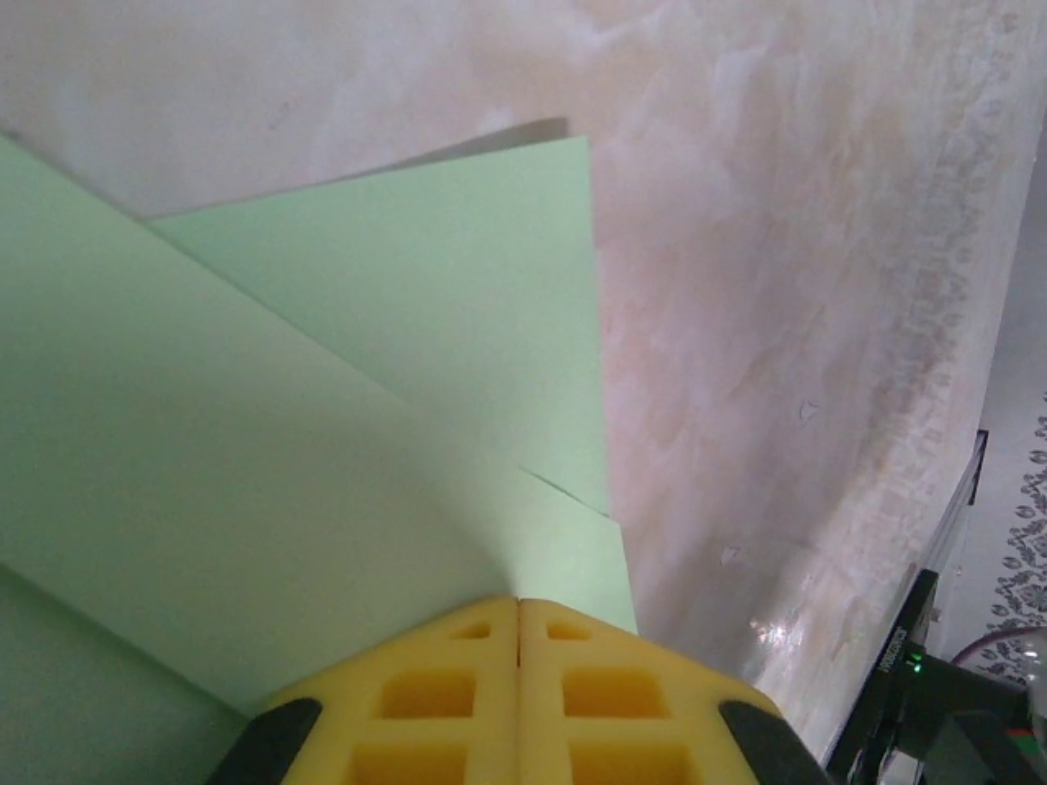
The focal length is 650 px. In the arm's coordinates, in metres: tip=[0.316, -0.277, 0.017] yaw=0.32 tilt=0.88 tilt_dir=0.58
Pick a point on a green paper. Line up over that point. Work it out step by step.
Green paper: at (216, 489)
Spot straight below the gripper: (500, 623)
Error right in the image ≈ -0.038 m
Error up in the image ≈ 0.034 m
Image right, in the arm's axes = (cos(yaw), sin(yaw)) = (cos(0.32), sin(0.32)) = (0.949, 0.315)
Image up, in the arm's axes = (-sin(yaw), cos(yaw)) = (-0.315, 0.949)
Move = error right × image right + error up × image up = -0.038 × (0.949, 0.315) + 0.034 × (-0.315, 0.949) = (-0.047, 0.020) m
Target = tip + move = (0.316, -0.277) + (-0.047, 0.020) = (0.269, -0.257) m
Length of the move = √((-0.047)² + 0.020²) = 0.051 m
Lined up to begin with (within 0.02 m)? 0.051 ≥ 0.02, so no
